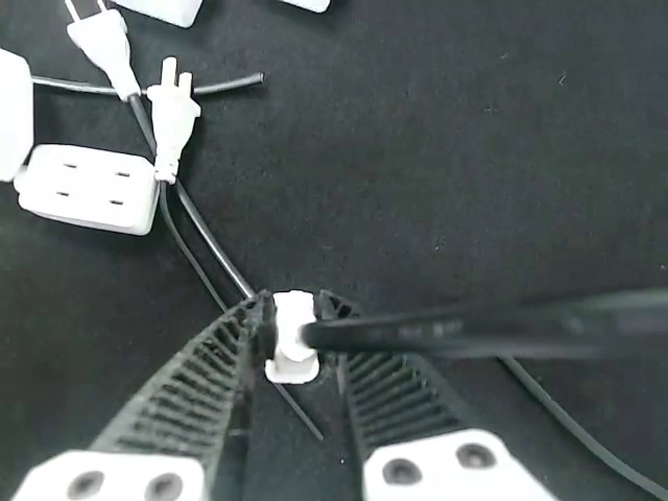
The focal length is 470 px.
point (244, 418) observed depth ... 3.7 inches
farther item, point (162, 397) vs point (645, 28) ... Point (645, 28)
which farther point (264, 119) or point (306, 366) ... Point (264, 119)
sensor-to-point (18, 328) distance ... 7.7 inches
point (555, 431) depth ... 8.0 inches
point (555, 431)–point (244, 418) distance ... 6.5 inches
